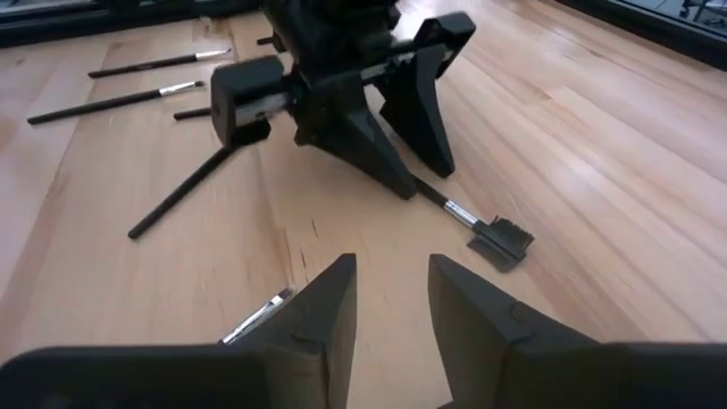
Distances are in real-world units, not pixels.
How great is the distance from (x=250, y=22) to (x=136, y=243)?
348 mm

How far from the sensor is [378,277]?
182 millimetres

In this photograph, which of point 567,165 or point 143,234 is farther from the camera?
point 567,165

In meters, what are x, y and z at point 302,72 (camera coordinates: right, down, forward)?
(-0.031, -0.071, 0.195)

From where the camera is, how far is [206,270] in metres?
0.190

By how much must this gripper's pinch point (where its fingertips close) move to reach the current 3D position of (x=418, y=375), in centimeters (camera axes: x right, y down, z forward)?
(1.3, 5.0, 3.9)

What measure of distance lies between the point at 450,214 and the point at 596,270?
0.252 feet

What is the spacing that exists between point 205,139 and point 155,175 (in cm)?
4.6

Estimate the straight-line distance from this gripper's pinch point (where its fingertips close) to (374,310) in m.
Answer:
0.067

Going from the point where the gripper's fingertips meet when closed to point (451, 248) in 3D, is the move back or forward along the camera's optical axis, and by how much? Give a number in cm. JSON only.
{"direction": "forward", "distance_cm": 8.4}

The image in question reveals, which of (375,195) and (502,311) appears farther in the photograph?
(375,195)

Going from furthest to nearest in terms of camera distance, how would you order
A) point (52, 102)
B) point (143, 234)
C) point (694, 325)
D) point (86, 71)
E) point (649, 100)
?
point (86, 71)
point (52, 102)
point (649, 100)
point (143, 234)
point (694, 325)

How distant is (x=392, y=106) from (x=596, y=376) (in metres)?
0.222

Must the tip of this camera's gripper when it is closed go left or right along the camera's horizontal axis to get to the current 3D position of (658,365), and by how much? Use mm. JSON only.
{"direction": "right", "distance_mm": 19}

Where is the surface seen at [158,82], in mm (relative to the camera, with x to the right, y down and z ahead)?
(-192, -118, 348)

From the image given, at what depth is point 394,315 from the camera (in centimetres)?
16.7

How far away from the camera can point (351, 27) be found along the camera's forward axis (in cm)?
21.0

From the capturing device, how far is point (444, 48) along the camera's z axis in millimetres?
238

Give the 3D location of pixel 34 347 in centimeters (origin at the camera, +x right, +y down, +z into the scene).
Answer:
(-14.7, 6.4, 16.5)

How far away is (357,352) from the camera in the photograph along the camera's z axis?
156mm

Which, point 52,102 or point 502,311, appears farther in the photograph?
point 52,102

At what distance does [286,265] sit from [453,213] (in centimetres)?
9.7

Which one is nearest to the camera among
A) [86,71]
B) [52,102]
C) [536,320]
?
[536,320]

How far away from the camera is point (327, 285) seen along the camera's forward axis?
80mm

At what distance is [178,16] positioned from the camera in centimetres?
46.6

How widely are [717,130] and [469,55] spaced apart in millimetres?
199

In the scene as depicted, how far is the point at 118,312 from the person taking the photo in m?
0.174
